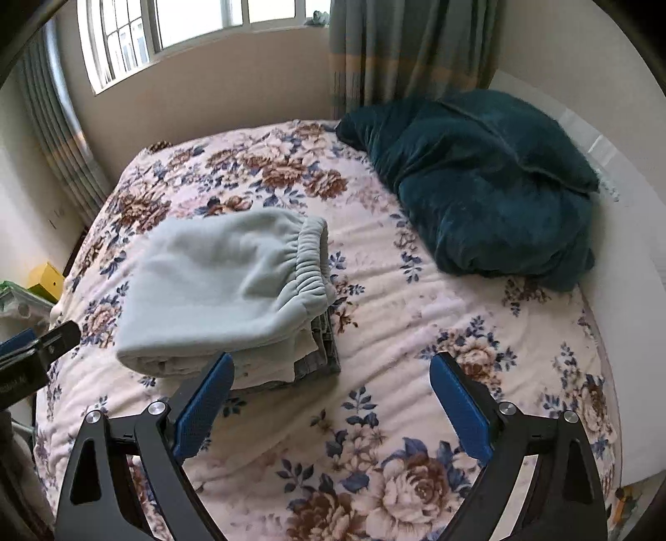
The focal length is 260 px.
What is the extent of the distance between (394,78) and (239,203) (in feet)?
3.223

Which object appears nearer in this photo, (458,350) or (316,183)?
(458,350)

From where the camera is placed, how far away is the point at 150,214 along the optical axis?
2.135ft

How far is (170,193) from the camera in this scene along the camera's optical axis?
2.323 ft

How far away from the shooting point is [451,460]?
328 millimetres

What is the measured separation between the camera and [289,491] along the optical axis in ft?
0.991

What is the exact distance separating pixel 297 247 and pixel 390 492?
40.2cm

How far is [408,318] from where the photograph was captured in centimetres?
48.5

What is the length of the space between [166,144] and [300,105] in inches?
30.19

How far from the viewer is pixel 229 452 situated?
0.330 m

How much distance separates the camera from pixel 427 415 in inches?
14.87

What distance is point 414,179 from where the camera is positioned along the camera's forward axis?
0.602m

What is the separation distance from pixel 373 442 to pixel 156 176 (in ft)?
3.657

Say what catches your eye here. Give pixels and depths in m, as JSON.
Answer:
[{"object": "dark teal blanket", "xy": [478, 187], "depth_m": 0.480}]

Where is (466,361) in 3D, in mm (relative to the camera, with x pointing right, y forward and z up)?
(261, 432, -156)

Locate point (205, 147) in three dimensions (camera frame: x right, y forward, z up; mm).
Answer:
(-542, 889, 572)

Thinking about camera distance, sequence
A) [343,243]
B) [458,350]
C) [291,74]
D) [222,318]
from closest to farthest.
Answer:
1. [222,318]
2. [458,350]
3. [343,243]
4. [291,74]

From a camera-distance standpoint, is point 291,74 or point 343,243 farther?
point 291,74
